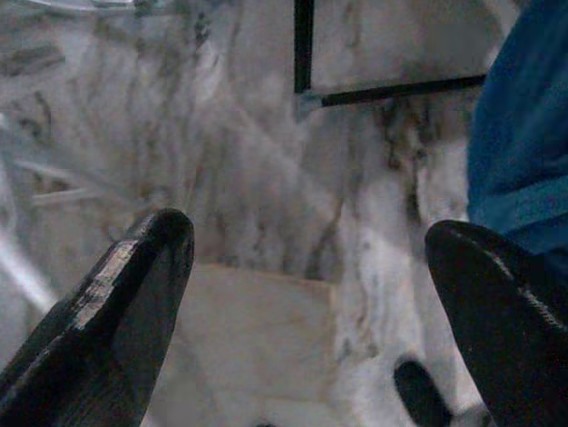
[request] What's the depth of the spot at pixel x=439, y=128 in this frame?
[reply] approximately 82 centimeters
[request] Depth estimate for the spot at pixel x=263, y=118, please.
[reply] approximately 80 centimeters
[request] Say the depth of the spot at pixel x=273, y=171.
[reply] approximately 76 centimeters
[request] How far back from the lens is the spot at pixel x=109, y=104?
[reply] approximately 79 centimeters
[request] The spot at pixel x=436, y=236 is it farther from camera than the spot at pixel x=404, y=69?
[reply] no
